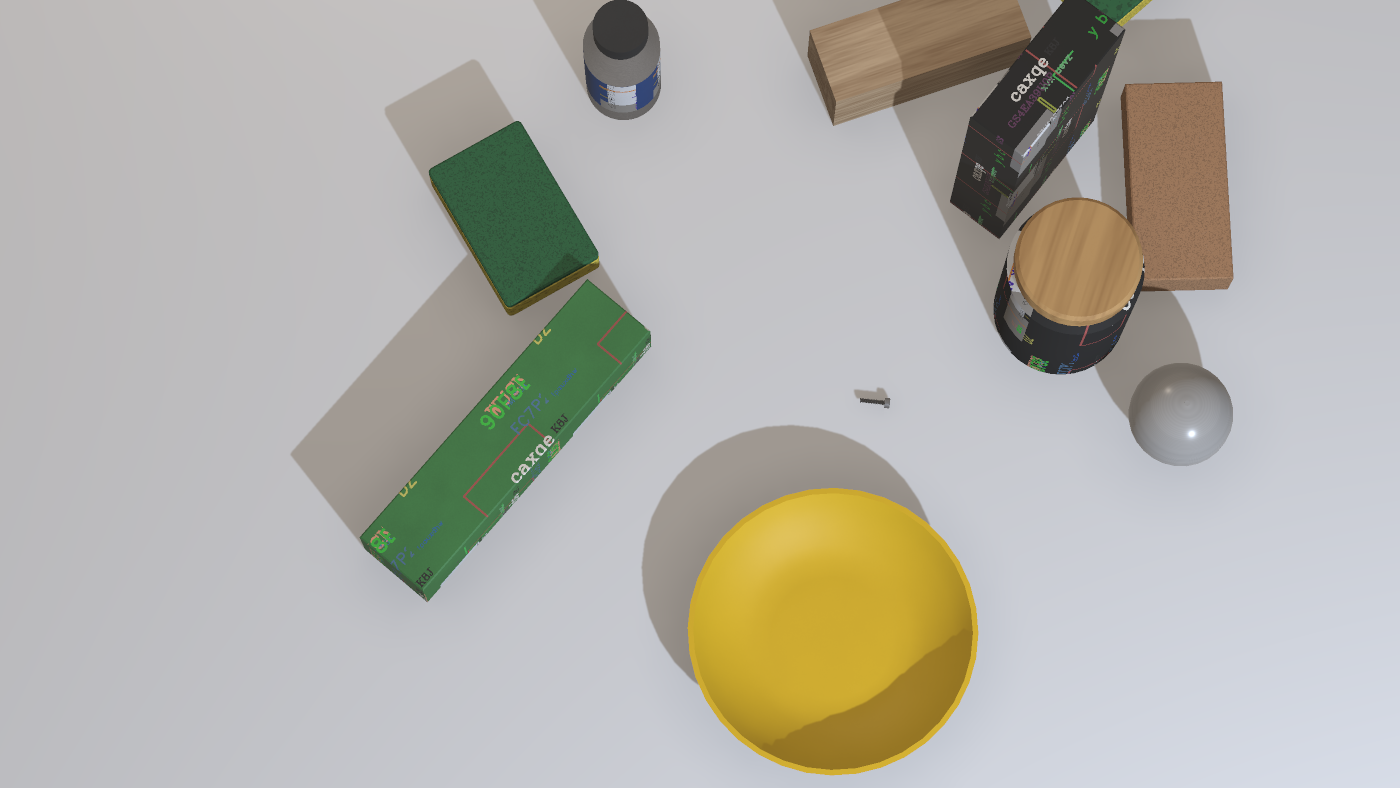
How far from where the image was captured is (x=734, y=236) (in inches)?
85.39

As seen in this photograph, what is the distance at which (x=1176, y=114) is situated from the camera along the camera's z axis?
215.7cm

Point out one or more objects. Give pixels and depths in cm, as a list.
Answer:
- bowl [833,631]: 211.6 cm

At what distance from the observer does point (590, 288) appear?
212.3 centimetres

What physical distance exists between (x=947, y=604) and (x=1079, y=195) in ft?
0.815

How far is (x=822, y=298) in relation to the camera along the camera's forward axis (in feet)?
7.090

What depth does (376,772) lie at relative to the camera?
2.102m

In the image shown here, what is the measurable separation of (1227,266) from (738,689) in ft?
1.172

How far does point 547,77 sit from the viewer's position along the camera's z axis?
218.9 cm

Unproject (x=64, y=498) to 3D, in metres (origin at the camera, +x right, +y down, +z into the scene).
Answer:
(-0.350, 0.058, 2.135)

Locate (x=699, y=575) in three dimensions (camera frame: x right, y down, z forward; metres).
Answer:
(0.000, 0.098, 2.098)

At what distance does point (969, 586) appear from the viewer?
209.7cm

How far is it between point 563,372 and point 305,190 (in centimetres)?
18.9

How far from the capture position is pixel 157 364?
215.2 centimetres

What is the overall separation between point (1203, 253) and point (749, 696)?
351 mm
